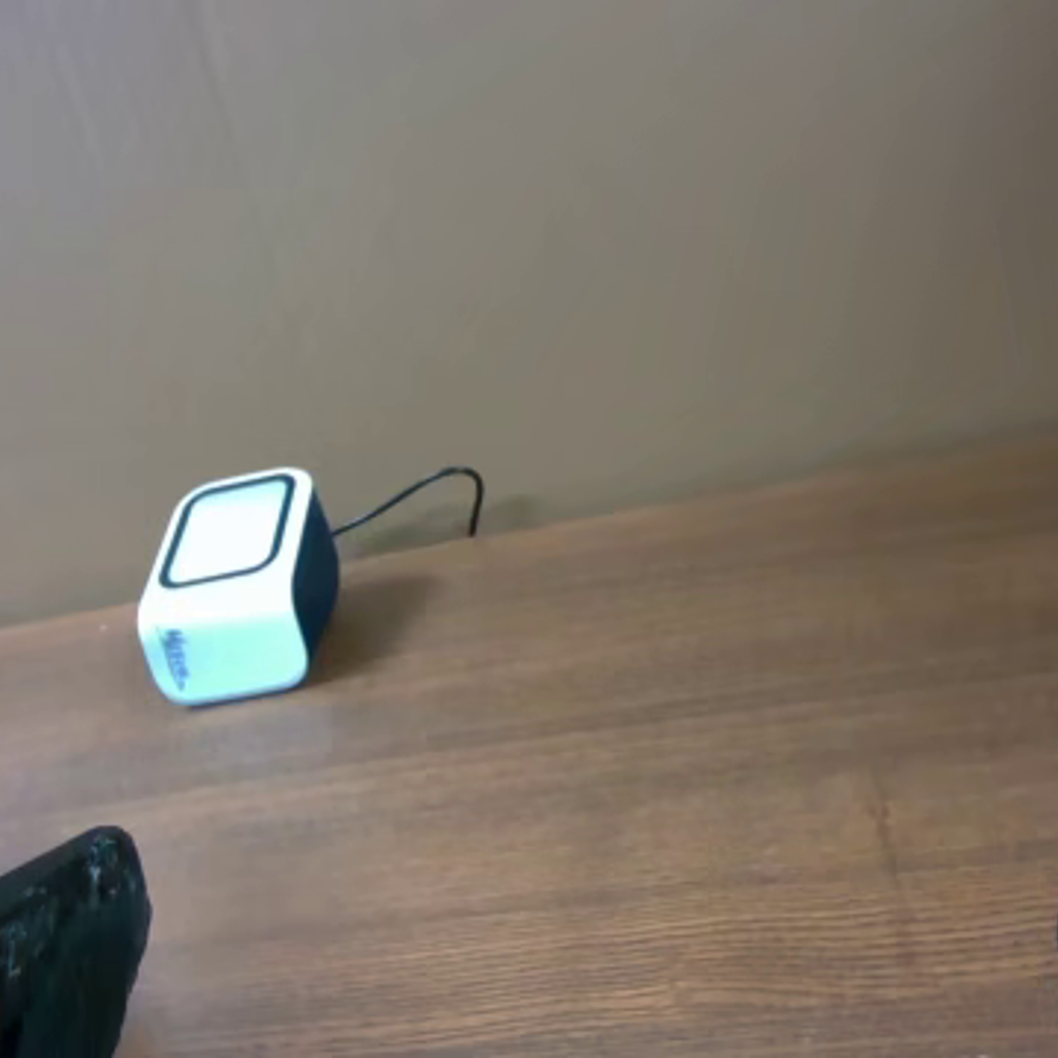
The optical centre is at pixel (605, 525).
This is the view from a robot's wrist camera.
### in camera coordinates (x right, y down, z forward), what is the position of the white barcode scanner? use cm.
(-19.3, 2.6, 51.1)

